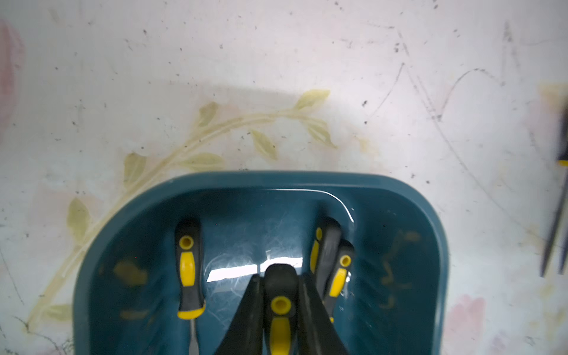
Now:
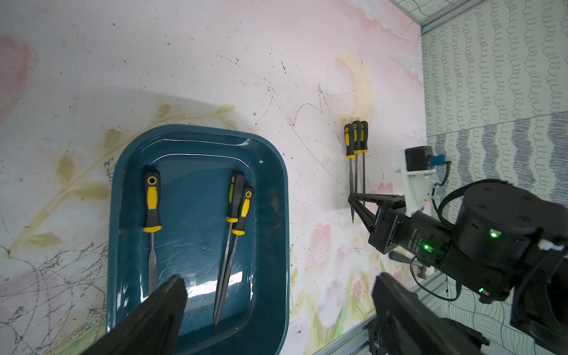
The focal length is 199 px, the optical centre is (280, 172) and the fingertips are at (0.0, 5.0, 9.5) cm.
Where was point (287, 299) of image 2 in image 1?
out of view
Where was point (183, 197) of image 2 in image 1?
[237, 257]
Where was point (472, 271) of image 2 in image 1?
out of view
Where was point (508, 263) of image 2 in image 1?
out of view
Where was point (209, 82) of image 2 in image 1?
[285, 49]
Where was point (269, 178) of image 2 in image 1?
[387, 238]
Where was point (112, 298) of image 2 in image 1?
out of view
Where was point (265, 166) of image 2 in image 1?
[382, 217]
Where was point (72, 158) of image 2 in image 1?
[84, 202]
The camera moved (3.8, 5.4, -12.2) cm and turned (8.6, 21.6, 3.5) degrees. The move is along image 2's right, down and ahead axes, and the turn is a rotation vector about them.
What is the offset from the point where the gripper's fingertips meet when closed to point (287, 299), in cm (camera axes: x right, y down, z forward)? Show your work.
In image 1: out of view, so can't triangulate
Depth ≈ 23.3 cm
Right of the camera ≈ 0.9 cm
Down from the camera ≈ 13.9 cm
Offset = (right, down, depth) − fingertips = (0.9, 13.9, 23.3) − (0.0, 5.0, 9.5) = (0.9, 8.9, 13.8) cm
Is that point where the fingertips would close? no
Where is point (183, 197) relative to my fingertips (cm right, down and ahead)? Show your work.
In image 1: (237, 257)
Lens distortion: small
Corrected for the turn = (237, 257) rotated by (-8.6, -21.6, -3.5) degrees = (146, 321)
Disparity in y = 321 − 197 = 124 px
Pixels from centre = 321 − 172 = 149 px
Depth = (focal length × move down − pixels from centre × move ahead) / disparity = (199 × 5.4 − 149 × (-12.2)) / 124 = (1074.6 − (-1817.8)) / 124 = 2892.4 / 124 = 23.3 cm
Right of the camera ≈ -11.3 cm
Down from the camera ≈ 2.7 cm
Offset = (right, down, depth) − fingertips = (-11.3, 2.7, 23.3) − (0.0, 5.0, 9.5) = (-11.3, -2.3, 13.8) cm
Is that point where the fingertips would close? no
